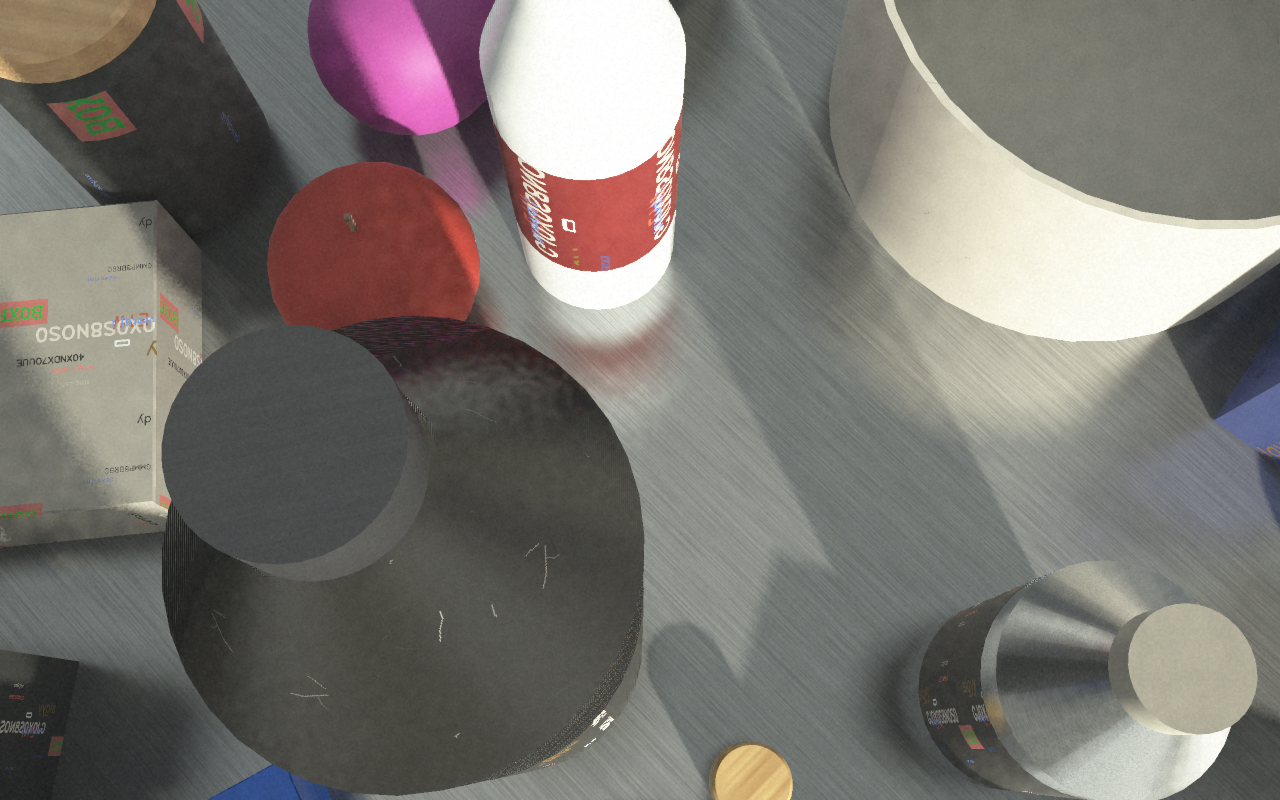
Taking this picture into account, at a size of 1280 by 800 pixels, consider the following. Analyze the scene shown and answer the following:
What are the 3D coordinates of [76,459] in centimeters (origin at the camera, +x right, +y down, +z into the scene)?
(-19.0, 2.0, 42.0)

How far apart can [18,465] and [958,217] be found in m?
0.33

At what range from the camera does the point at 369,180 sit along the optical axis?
42.9 cm

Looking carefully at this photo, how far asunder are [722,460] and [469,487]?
0.29 metres

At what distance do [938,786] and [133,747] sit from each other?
285 millimetres

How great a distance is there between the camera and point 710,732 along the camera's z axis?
0.44 metres

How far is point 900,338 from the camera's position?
0.48 m

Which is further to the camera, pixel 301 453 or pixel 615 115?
pixel 615 115

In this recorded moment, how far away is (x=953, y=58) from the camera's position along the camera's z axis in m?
0.51

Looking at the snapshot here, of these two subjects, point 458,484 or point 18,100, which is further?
point 18,100

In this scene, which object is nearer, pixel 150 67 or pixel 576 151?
pixel 576 151

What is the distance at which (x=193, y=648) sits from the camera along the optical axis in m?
0.21

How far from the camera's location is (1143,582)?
0.33 m

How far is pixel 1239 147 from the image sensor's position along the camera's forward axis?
1.640ft

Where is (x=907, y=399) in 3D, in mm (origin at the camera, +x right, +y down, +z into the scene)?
(102, 0, 476)

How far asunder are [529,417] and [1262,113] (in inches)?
16.50

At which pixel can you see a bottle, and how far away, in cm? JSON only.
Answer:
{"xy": [401, 553], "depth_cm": 16.8}

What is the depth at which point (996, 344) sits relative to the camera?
482mm
